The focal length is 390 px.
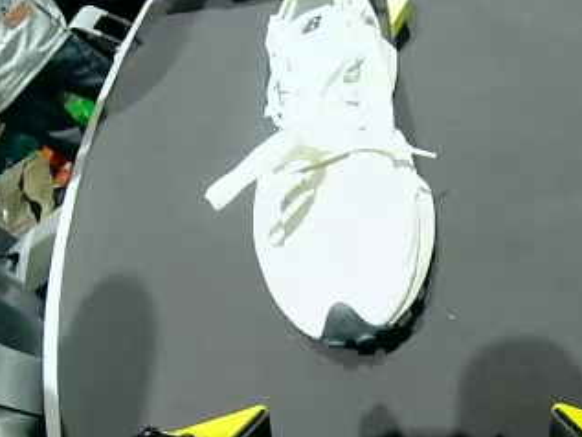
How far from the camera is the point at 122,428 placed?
0.828ft

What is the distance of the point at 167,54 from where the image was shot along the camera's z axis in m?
0.548

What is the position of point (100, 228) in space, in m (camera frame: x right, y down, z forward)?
(-0.206, 0.003, 0.381)

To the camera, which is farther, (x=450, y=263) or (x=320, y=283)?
(x=450, y=263)

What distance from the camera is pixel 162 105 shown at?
0.456 metres

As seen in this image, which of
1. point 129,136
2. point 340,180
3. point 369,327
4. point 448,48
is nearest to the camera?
point 369,327

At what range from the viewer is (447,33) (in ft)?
1.108

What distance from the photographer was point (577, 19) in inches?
11.70

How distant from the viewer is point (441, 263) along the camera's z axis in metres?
0.219

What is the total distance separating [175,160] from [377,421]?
301mm

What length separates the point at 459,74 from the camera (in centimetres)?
30.0

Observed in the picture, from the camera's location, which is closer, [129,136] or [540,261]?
[540,261]

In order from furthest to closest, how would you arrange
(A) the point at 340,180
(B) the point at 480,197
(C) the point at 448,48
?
(C) the point at 448,48, (B) the point at 480,197, (A) the point at 340,180

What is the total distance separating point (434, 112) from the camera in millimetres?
285

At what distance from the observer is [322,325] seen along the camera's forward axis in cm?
18.6

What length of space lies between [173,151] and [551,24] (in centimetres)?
40.7

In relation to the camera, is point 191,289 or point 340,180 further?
point 191,289

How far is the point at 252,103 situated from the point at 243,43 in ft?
0.466

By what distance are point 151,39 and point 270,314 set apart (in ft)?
1.980

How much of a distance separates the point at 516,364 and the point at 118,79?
0.670 m

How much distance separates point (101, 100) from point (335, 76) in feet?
1.672

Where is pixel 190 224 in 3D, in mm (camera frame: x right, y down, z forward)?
(-85, 3, 321)

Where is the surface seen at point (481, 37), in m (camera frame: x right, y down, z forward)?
(0.170, -0.185, 0.320)
